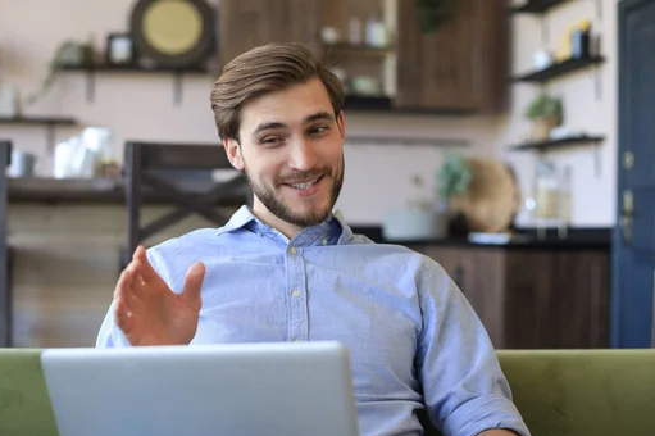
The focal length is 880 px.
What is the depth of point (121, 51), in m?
4.89
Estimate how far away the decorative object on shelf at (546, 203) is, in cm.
439.5
